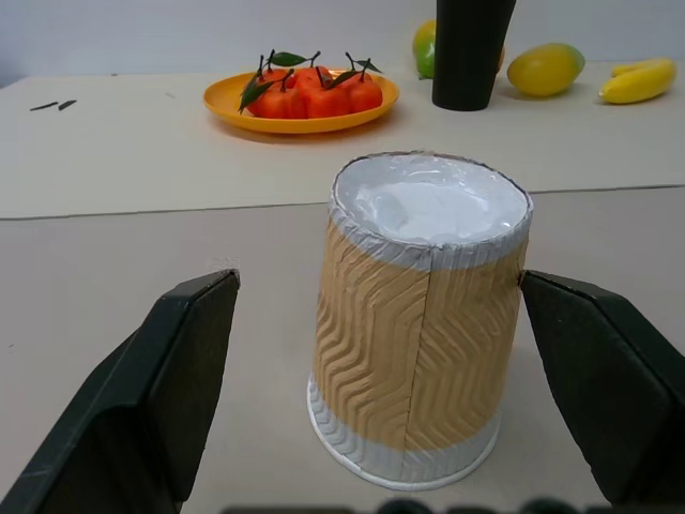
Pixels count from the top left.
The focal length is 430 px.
- 11 cm of clearance, enough for the cup?
- Yep.
- Sanity check: how long is the cup really?
- 10.4 cm.
